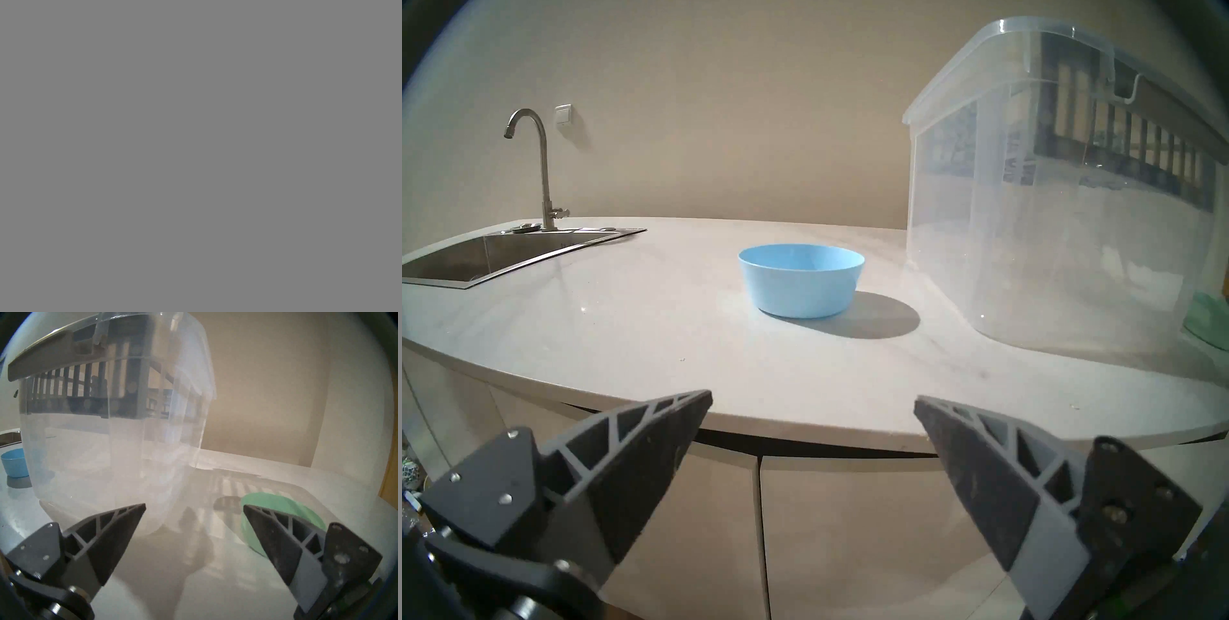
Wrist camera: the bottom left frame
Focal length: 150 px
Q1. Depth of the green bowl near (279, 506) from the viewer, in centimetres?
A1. 24.9 centimetres.

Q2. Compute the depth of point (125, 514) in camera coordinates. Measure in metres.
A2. 0.086 metres.

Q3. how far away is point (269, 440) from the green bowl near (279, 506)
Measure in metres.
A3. 0.940 metres.

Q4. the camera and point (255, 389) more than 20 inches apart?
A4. Yes.

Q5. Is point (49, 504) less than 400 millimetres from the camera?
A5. Yes.

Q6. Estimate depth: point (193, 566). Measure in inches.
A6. 6.1 inches.

